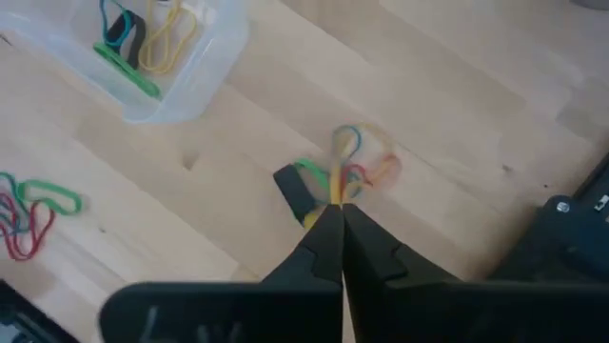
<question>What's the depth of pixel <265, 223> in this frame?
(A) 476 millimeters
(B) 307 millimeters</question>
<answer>(B)</answer>
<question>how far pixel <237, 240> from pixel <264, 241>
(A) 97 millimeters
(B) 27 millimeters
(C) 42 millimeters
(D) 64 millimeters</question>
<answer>(B)</answer>
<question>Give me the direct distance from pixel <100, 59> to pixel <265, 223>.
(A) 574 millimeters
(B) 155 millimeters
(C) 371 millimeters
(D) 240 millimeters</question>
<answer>(D)</answer>
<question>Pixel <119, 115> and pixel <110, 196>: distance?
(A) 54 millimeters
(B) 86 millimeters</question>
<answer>(B)</answer>
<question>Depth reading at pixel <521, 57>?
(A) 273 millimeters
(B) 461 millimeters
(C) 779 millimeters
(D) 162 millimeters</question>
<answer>(A)</answer>
